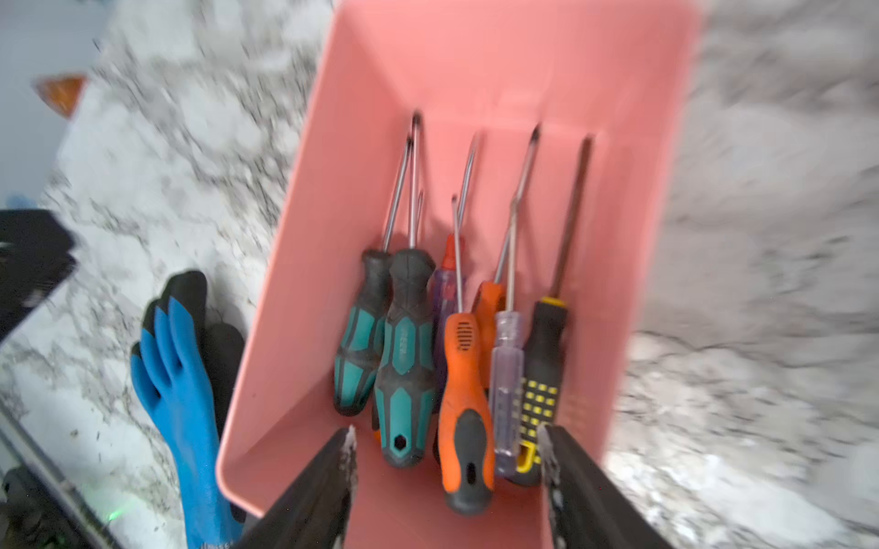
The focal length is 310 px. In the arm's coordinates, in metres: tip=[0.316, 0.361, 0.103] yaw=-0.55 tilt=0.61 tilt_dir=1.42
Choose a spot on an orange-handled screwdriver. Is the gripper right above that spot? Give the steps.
Orange-handled screwdriver: pixel (465, 433)
Going straight down, the gripper lands at: (471, 398)
Offset right in the picture ~ -0.002 m
Offset up in the picture ~ -0.013 m
Picture right, in the arm's axes = (cos(yaw), sin(yaw)) = (cos(-0.55), sin(-0.55)) = (0.853, -0.523)
Picture up, in the arm's axes = (-sin(yaw), cos(yaw)) = (0.523, 0.853)
Move = offset right * picture right + offset up * picture up = -0.002 * (0.853, -0.523) + (-0.013) * (0.523, 0.853) = (-0.009, -0.010) m
Target = tip + move = (0.316, 0.361) + (-0.009, -0.010) = (0.307, 0.351) m
Length of the move = sqrt((-0.009)**2 + (-0.010)**2) = 0.013 m
Lined up (within 0.02 m)? 0.013 < 0.02, so yes
